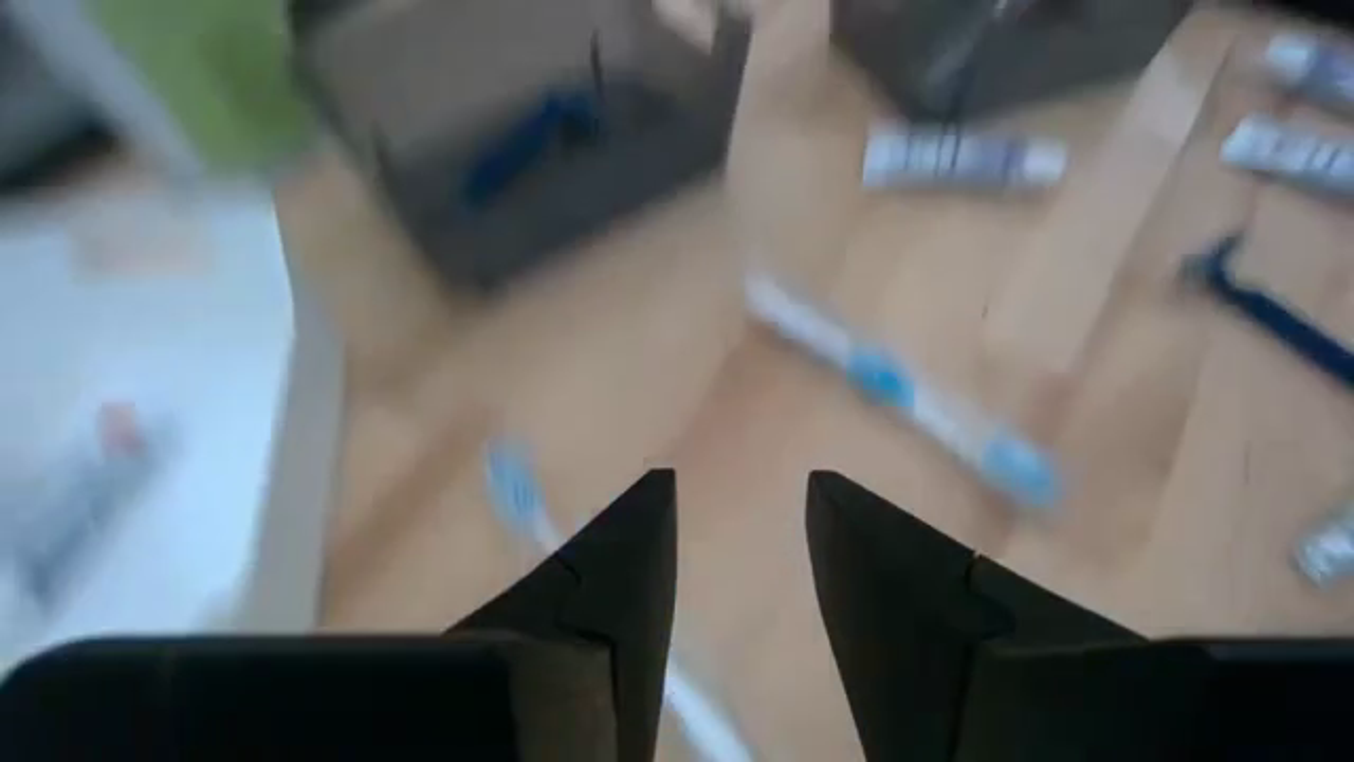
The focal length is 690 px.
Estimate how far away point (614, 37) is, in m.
0.415
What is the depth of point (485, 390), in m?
0.312
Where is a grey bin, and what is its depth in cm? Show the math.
Location: (426, 73)
Edge pixels: (348, 143), (726, 143)
Apparent size = 726 - 348 = 378 px
Physical size ~ 20.8 cm
Depth = focal length * physical size / apparent size = 690 * 20.8 / 378 = 38.0 cm
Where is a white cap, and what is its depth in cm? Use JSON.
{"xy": [1291, 53], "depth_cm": 41.7}
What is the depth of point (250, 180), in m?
0.380
